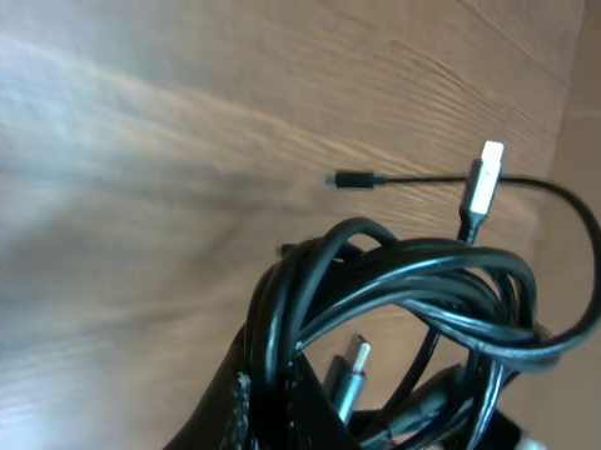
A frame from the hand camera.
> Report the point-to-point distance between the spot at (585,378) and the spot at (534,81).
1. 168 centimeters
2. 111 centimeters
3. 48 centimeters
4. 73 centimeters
3
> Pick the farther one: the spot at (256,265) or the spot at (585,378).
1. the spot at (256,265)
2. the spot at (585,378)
2
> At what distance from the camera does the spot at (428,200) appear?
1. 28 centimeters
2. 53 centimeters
2
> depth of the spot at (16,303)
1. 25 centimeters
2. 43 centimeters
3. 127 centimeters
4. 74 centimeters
1
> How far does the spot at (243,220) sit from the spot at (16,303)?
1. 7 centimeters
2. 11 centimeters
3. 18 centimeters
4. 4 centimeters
3
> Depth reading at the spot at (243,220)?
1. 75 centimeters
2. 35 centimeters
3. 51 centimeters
2
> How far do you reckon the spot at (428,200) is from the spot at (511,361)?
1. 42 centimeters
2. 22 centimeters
1
